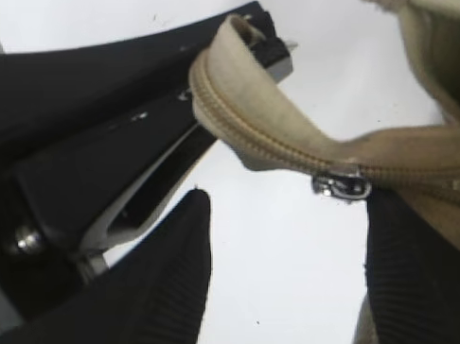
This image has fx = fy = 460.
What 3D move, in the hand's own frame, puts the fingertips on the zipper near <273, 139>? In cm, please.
0.3 cm left, 2.8 cm up and 0.6 cm back from the fingertips.
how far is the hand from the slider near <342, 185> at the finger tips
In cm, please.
Something like 2.3 cm.
